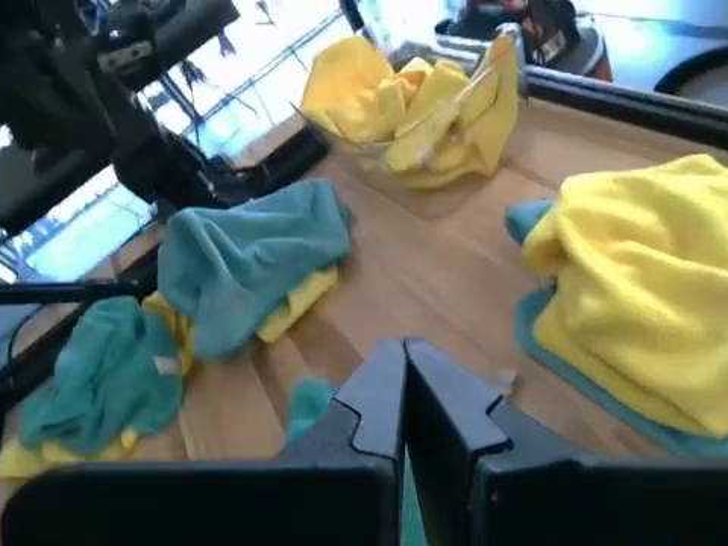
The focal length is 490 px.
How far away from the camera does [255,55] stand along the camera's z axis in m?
3.54

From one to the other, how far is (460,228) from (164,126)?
0.37m

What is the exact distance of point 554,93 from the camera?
0.52 metres

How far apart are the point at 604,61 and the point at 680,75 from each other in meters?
0.62

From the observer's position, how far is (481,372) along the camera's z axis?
0.36 meters

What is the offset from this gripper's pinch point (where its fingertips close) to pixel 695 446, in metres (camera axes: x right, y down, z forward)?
(0.165, 0.073, 0.149)

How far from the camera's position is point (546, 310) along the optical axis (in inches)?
13.01

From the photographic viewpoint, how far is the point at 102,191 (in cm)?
340.8

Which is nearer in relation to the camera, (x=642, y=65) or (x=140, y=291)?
(x=140, y=291)

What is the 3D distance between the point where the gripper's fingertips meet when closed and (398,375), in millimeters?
25

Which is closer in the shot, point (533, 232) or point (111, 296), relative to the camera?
point (533, 232)

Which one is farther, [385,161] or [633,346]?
[385,161]

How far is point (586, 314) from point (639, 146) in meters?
0.22

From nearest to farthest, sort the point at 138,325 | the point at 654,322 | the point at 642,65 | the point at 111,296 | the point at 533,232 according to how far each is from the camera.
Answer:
the point at 654,322 < the point at 533,232 < the point at 138,325 < the point at 111,296 < the point at 642,65

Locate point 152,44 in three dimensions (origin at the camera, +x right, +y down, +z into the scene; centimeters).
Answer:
(-17.1, -18.4, 39.5)

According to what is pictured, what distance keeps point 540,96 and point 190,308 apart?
426 millimetres

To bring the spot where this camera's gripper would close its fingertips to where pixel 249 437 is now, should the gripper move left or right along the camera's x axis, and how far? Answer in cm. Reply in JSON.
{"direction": "left", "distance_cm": 10.7}

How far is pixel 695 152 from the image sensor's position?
0.39 meters

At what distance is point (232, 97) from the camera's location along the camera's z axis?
354.4 centimetres

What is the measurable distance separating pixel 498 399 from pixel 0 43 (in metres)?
0.40

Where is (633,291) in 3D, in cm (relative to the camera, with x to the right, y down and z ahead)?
(15.2, 1.1, 27.7)

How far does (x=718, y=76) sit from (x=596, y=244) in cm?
176.4

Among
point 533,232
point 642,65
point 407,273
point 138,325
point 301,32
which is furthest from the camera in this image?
point 301,32

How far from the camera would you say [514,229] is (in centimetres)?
39.3

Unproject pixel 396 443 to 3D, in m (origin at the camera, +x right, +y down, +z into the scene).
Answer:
(0.004, 0.022, 0.063)

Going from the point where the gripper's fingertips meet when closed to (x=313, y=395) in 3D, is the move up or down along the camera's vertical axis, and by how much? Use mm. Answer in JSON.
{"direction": "down", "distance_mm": 78}

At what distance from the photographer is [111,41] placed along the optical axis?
371mm
